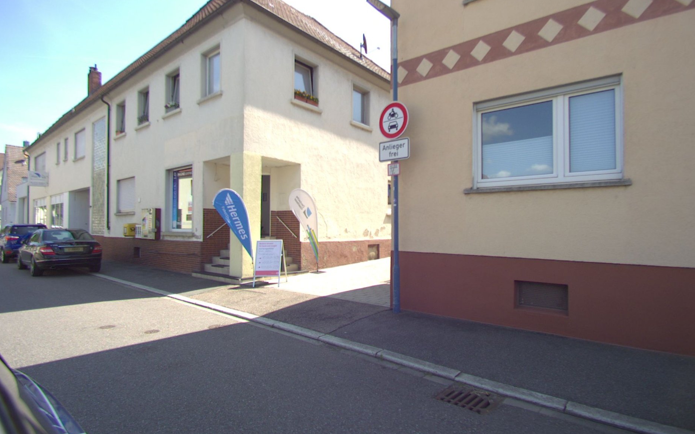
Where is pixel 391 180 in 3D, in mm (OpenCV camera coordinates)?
(1794, -1428, 15098)

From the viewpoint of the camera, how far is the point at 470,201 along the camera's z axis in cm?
558

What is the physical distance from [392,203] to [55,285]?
1133 centimetres

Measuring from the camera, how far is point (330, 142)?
12.1 metres

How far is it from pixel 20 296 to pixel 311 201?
6.99 meters

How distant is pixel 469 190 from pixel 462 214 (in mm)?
364

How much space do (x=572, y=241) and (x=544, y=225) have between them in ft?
1.22

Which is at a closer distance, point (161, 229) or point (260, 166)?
point (260, 166)

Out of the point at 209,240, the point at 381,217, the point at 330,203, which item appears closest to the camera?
the point at 209,240

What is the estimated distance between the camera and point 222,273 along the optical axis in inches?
395

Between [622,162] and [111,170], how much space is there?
1738 cm

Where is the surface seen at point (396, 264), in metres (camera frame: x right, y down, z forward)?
(1.69, 1.59, 12.90)

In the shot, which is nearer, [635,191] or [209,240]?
[635,191]

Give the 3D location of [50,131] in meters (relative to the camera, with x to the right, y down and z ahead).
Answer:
(-19.85, -5.58, 24.72)

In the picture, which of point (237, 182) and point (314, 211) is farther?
point (314, 211)

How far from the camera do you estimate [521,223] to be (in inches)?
202

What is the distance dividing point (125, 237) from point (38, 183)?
1400cm

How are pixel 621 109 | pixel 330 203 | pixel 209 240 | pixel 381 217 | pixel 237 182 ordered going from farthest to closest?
pixel 381 217
pixel 330 203
pixel 209 240
pixel 237 182
pixel 621 109

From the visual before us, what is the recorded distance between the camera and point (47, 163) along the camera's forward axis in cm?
2375

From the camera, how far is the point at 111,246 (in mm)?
15226

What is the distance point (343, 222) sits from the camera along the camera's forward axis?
12555 mm

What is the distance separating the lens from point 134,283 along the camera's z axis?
9991 mm

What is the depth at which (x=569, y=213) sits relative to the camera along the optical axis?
15.7ft
